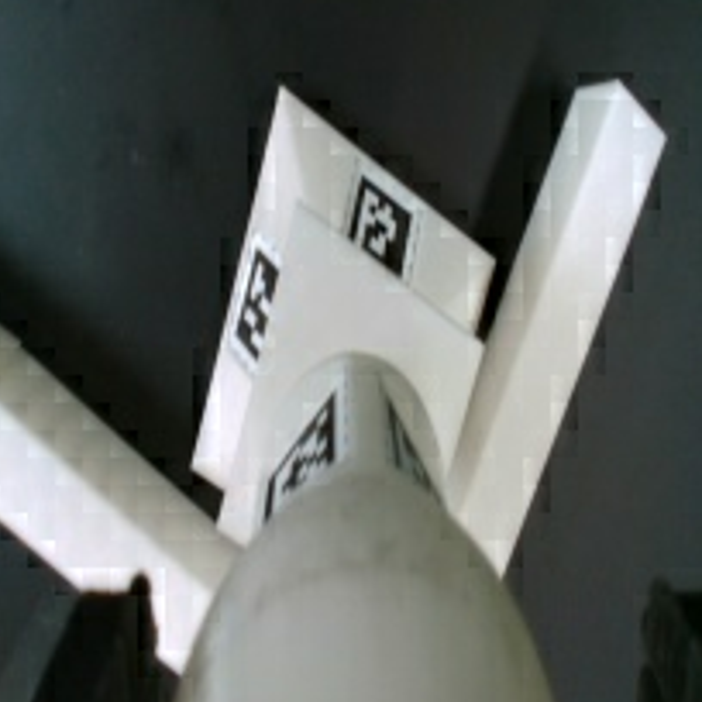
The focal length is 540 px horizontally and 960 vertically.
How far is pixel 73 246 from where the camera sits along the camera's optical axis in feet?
0.660

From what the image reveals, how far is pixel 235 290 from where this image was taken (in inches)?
7.92

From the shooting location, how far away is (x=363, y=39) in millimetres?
197

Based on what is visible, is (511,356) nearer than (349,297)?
No

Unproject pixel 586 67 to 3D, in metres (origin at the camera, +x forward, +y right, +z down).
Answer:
(0.202, 0.089, -0.060)

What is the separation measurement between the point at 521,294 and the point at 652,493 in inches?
3.29

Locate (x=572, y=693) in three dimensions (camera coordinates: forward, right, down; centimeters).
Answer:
(23.3, 9.5, 8.3)

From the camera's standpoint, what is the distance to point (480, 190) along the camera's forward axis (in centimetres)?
20.6

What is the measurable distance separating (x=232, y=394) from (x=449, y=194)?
9.1cm

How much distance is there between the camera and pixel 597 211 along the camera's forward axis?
17.8cm

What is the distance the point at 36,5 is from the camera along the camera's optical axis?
19.1cm

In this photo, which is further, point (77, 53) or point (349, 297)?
point (77, 53)

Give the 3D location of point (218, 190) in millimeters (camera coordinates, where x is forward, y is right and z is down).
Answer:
(201, -49, -33)

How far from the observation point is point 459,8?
19.8 centimetres

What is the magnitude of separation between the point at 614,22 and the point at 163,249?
174mm

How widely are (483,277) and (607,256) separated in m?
0.043

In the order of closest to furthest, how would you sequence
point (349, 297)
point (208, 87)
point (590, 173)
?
point (349, 297), point (590, 173), point (208, 87)

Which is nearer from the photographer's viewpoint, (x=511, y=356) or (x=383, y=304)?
(x=383, y=304)

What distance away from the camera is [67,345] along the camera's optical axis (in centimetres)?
20.5

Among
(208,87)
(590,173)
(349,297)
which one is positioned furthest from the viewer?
(208,87)

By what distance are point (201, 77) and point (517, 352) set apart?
12.4 cm

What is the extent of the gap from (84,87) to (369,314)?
11.8cm

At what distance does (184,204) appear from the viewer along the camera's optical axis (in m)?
0.201
